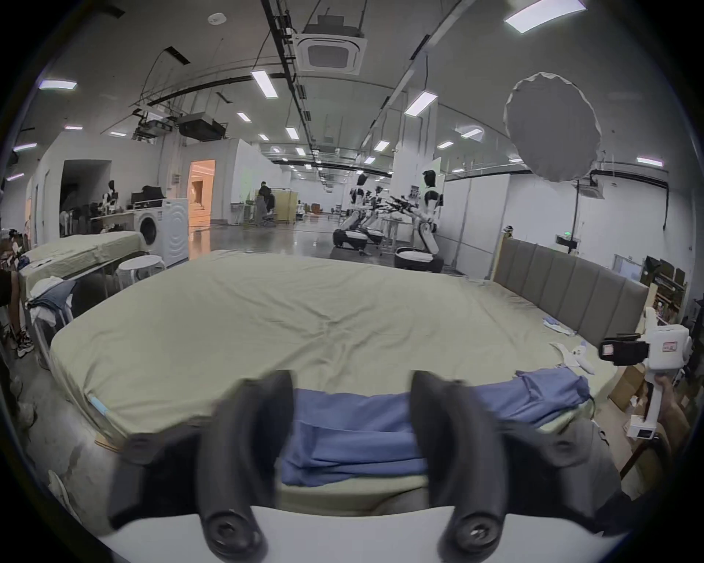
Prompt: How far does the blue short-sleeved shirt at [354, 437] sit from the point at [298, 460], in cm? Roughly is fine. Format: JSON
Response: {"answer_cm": 8}

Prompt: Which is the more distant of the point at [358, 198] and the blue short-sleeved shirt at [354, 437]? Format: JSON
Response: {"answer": "point at [358, 198]"}

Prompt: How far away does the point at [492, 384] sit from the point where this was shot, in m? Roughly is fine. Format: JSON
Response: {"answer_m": 0.34}

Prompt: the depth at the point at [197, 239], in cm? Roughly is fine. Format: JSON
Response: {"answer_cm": 386}

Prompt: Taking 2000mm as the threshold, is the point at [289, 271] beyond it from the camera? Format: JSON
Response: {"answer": false}

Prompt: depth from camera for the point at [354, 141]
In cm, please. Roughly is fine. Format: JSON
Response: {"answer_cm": 748}

